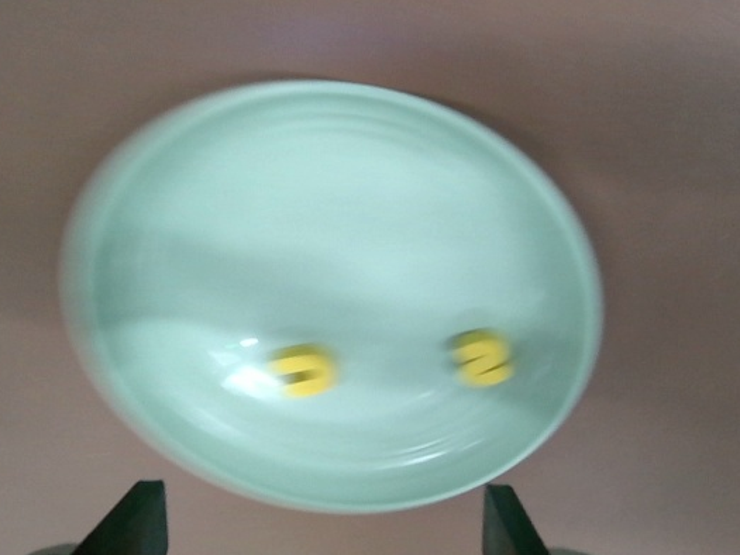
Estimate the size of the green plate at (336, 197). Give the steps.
Physical size ≈ 22.3 cm
Opposite edges: (61, 270), (601, 324)
Apparent size = sqrt((601 - 61)^2 + (324 - 270)^2) = 543 px
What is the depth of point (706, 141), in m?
0.186
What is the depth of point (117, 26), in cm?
18.0
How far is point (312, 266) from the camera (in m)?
0.217
